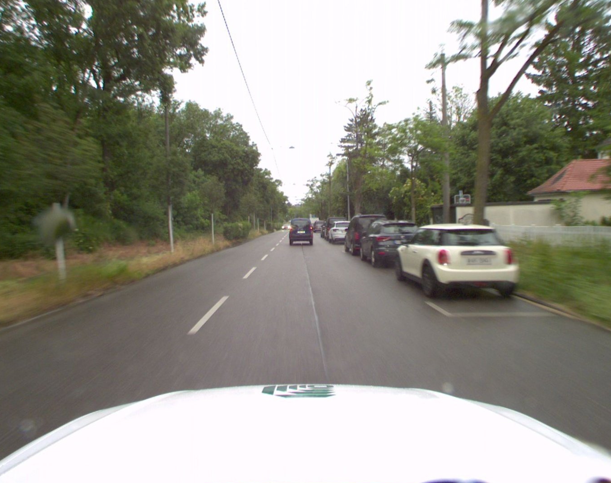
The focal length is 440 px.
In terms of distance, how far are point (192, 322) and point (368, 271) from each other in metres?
7.33

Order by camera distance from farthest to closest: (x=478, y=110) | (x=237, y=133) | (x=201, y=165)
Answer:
(x=237, y=133)
(x=201, y=165)
(x=478, y=110)

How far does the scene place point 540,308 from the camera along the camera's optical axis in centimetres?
757

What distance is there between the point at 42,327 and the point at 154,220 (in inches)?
1147

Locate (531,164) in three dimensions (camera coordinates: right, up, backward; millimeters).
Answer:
(17370, 5917, -34058)

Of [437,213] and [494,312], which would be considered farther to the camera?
[437,213]

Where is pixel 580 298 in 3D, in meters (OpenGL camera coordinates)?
(4.21, -0.84, -6.91)

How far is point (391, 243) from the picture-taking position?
13941mm

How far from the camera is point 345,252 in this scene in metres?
22.0

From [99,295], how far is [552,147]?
37.1 m

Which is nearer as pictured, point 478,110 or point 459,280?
point 459,280

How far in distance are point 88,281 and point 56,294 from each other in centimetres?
138

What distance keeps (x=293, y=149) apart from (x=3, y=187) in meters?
21.3

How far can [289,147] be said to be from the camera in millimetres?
33059

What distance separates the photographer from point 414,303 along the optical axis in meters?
8.28

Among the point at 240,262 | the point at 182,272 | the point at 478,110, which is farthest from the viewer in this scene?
the point at 240,262

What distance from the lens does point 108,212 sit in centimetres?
2772

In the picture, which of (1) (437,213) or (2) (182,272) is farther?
(1) (437,213)

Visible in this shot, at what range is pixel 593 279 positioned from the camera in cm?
769

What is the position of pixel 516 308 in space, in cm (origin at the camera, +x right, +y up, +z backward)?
(362, -111, -773)

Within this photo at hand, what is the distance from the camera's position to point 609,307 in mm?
6552

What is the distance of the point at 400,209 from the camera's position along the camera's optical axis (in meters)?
35.1

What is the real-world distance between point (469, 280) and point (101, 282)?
865 centimetres
